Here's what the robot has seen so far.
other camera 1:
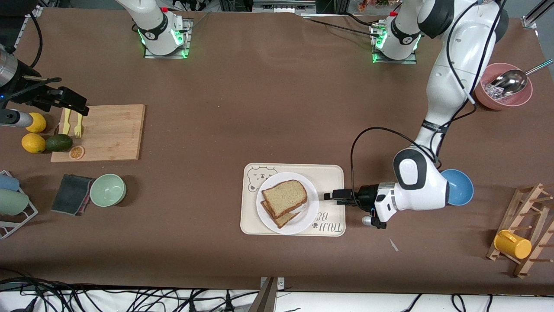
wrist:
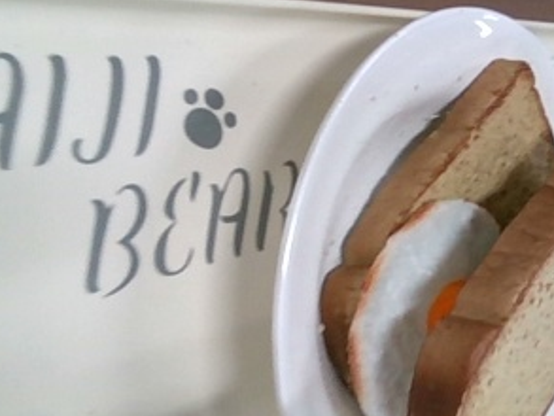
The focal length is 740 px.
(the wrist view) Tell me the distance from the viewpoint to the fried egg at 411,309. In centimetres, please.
26.2
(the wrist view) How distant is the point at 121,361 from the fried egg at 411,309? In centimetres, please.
10.2
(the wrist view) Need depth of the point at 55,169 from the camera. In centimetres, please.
20.6
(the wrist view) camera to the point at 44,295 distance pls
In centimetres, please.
20.5
